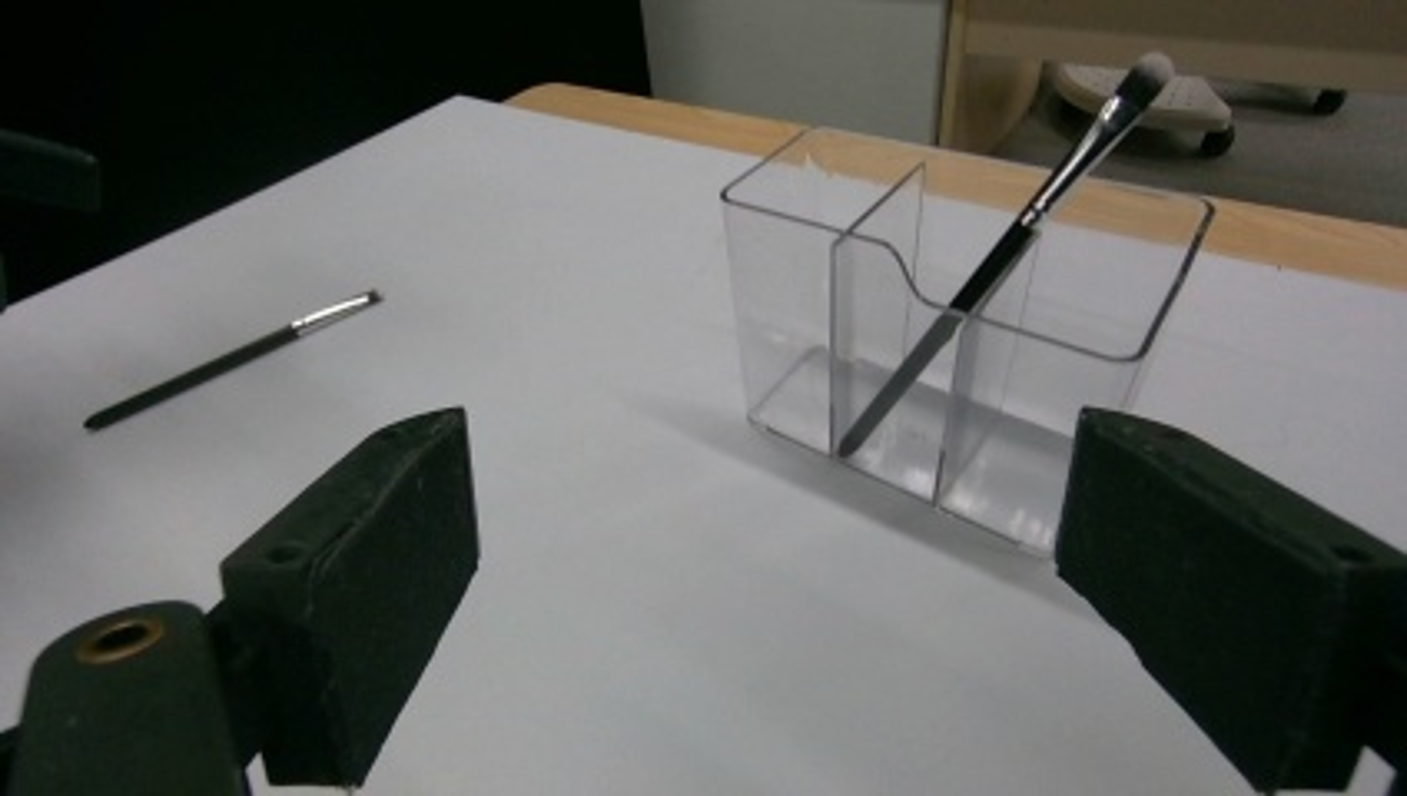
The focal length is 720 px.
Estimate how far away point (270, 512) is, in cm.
29.2
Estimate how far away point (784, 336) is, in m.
0.249
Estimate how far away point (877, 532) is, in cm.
25.0
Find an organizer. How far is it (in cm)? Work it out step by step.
Position in the image: (867, 220)
Edges: (724, 199), (1136, 384)
Size in the image = √((1136 - 724)² + (384 - 199)²) = 452 px
Actual size ≈ 12.5 cm
Depth = focal length × actual size / size in the image = 720 × 12.5 / 452 = 19.9 cm
